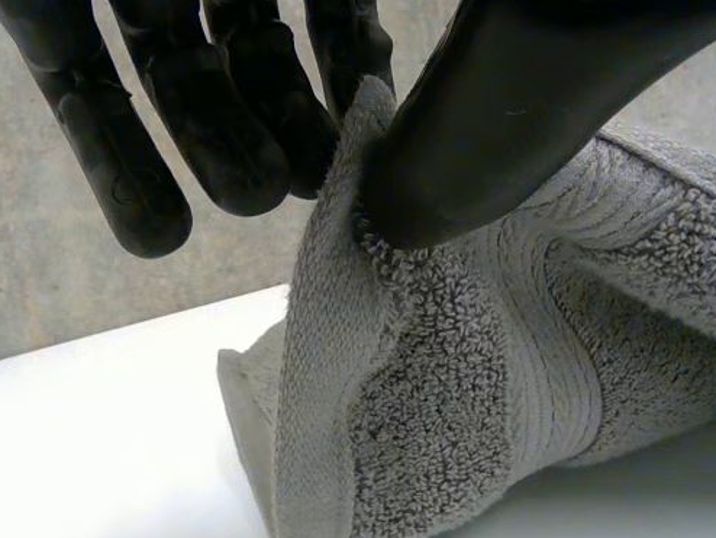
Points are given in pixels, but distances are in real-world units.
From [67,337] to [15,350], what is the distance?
5.0cm

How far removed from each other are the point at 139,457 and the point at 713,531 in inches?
10.38

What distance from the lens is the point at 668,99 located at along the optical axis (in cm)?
73.0

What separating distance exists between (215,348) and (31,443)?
0.146 meters

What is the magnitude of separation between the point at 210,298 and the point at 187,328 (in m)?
0.076

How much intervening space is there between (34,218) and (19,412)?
204 mm

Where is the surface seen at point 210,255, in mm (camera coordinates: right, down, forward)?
(-154, -14, 584)

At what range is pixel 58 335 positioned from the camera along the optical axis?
0.551m

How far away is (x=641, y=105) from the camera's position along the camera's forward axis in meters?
0.719

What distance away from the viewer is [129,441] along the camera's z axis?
1.089 feet

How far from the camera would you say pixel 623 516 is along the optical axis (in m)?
0.206

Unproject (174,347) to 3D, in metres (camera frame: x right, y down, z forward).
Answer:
(-0.157, 0.067, 0.479)

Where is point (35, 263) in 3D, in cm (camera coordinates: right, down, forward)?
(-31.4, -0.5, 53.2)

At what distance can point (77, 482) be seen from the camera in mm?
300

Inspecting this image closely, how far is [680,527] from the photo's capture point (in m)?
0.198

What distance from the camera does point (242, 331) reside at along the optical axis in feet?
1.578

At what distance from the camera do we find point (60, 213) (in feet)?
1.741

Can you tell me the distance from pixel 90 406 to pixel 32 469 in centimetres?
7.1
